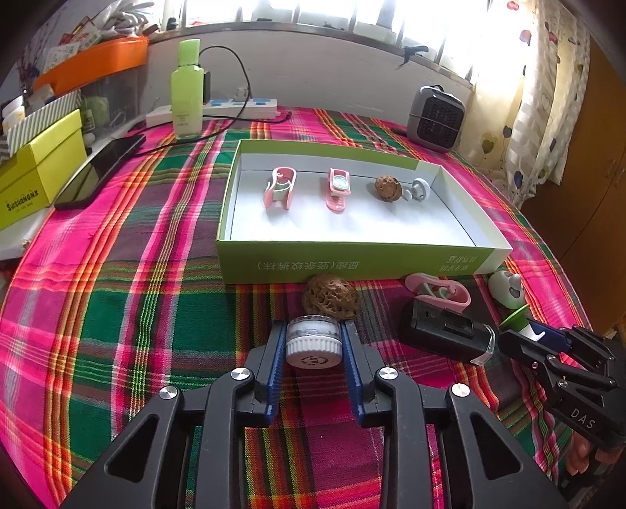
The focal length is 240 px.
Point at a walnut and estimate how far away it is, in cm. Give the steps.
Position in the image: (329, 296)
Endpoints: (305, 291), (357, 301)
Size in pixels = √((357 - 305)² + (301 - 291)²) = 53 px
Physical size ≈ 2.8 cm
Depth = focal length · physical size / size in pixels = 240 · 2.8 / 53 = 12.7 cm
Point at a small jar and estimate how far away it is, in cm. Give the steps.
Position in the image: (313, 336)
Endpoints: (286, 342), (340, 342)
Size in pixels = 340 - 286 = 54 px
Physical size ≈ 2.4 cm
Depth = focal length · physical size / size in pixels = 240 · 2.4 / 54 = 10.7 cm
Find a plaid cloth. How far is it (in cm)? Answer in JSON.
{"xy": [118, 304], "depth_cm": 11.7}
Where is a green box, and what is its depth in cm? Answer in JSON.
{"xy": [442, 235], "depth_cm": 21.4}
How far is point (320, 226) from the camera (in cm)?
18.9
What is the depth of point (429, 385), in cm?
11.8
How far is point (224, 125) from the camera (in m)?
0.33
